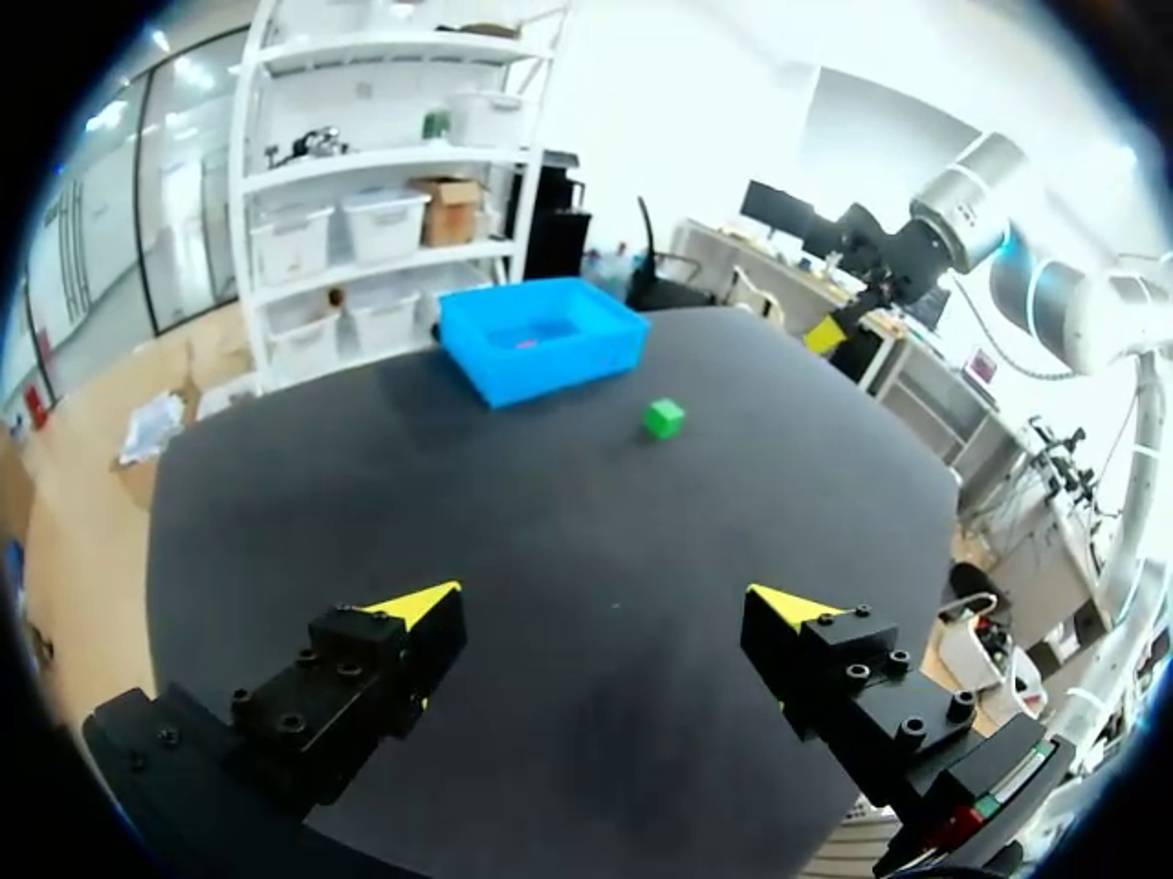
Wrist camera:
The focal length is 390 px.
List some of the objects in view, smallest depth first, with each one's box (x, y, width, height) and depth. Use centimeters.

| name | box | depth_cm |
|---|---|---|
| green cube | [643, 397, 42, 43] | 41.7 |
| blue plastic bin | [440, 278, 211, 130] | 51.9 |
| clear plastic storage box | [343, 189, 88, 75] | 99.8 |
| clear plastic storage box | [269, 313, 70, 68] | 113.3 |
| cardboard box | [411, 178, 71, 69] | 115.6 |
| white storage shelf | [251, 240, 264, 66] | 120.2 |
| clear plastic storage box | [352, 293, 68, 62] | 131.3 |
| black office chair | [627, 198, 88, 113] | 160.9 |
| black computer monitor | [740, 181, 76, 57] | 245.2 |
| white desk | [671, 218, 234, 174] | 268.4 |

